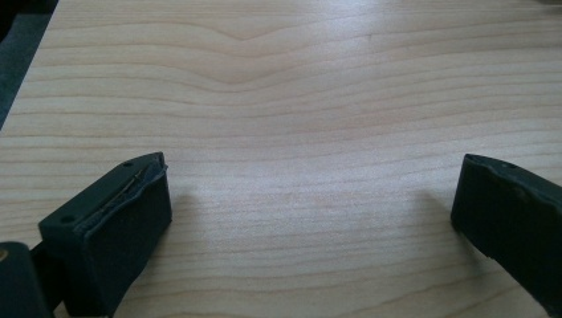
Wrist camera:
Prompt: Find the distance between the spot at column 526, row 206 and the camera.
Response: 0.063 metres.

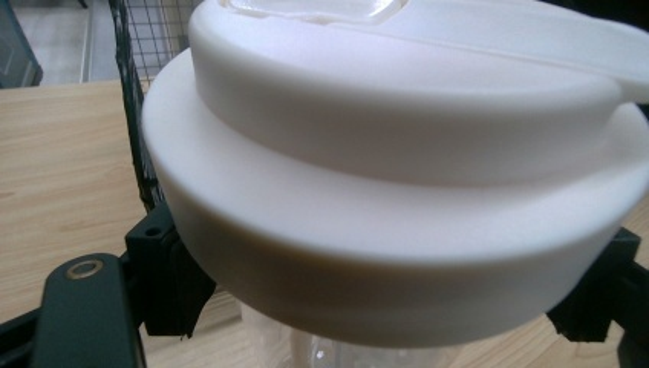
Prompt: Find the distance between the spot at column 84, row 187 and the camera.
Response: 0.274 metres.

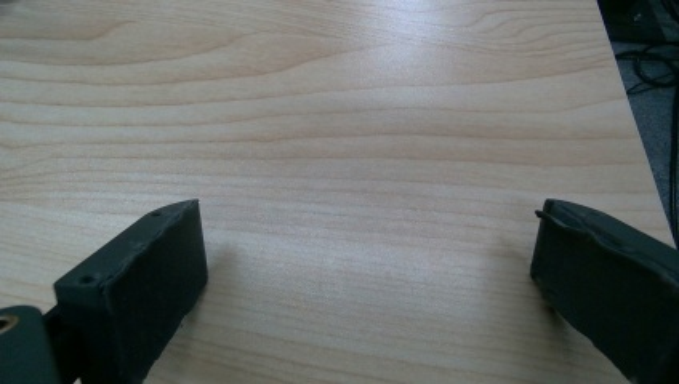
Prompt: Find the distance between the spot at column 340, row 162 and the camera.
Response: 0.115 metres.

